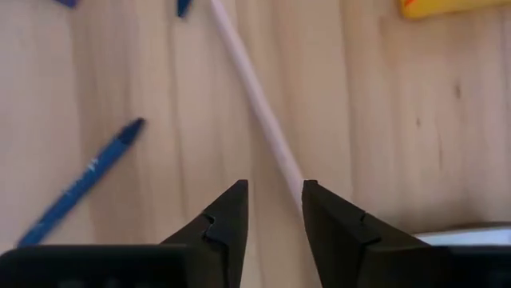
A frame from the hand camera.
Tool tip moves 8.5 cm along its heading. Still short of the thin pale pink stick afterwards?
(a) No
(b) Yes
(a)

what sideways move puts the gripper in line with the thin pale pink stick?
0.9 cm right

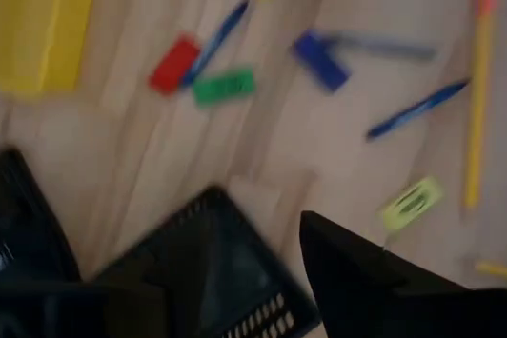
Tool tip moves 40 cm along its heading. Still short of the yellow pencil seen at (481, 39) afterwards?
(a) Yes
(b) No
(b)

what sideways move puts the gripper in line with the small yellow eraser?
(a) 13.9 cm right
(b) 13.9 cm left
(a)

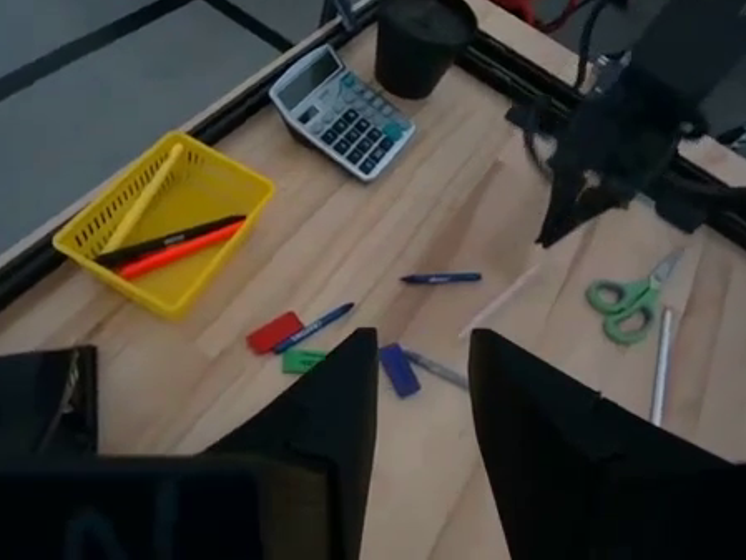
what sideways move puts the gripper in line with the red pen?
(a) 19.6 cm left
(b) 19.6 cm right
(a)

